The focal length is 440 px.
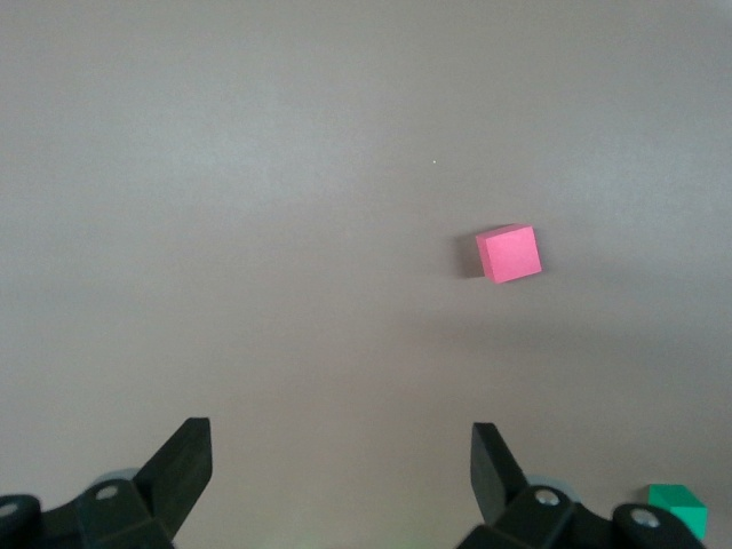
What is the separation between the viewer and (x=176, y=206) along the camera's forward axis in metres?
0.61

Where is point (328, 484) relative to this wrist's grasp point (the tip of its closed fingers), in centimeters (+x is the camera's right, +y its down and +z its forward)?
(-5.2, 25.3, 51.4)

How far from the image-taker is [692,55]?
21.86 inches

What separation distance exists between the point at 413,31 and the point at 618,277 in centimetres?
42.8

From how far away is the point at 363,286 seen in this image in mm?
624

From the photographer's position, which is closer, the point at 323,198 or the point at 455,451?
the point at 323,198

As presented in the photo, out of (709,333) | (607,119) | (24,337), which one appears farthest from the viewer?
(24,337)

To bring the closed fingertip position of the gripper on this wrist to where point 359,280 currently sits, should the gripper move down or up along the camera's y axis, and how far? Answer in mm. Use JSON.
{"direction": "up", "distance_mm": 60}

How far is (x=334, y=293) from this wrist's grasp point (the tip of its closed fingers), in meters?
0.47

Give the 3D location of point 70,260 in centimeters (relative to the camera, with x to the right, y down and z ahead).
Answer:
(-43.2, -2.8, 63.5)

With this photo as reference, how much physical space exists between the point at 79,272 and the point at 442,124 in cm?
55.4

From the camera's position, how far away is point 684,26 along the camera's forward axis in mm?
550

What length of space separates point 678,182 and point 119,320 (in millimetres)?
803

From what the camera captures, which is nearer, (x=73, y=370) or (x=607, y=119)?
(x=607, y=119)

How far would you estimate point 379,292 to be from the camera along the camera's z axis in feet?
2.05

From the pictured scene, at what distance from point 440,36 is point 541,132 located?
7.07 inches

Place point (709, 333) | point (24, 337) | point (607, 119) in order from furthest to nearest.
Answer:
1. point (24, 337)
2. point (709, 333)
3. point (607, 119)

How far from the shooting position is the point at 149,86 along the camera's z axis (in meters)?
0.59

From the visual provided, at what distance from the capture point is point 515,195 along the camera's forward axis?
0.59 meters

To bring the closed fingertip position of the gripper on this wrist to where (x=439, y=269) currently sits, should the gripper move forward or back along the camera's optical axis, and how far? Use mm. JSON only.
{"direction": "forward", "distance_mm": 451}

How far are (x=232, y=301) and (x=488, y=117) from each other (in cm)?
43.2

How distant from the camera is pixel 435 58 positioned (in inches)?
22.39

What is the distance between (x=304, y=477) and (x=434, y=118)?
556 millimetres

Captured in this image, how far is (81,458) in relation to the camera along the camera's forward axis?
27.10 inches

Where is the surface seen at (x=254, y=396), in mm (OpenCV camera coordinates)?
(-171, 174, 659)

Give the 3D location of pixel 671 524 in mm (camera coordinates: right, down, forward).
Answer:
(65, 53, 95)

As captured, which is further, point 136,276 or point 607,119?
point 136,276
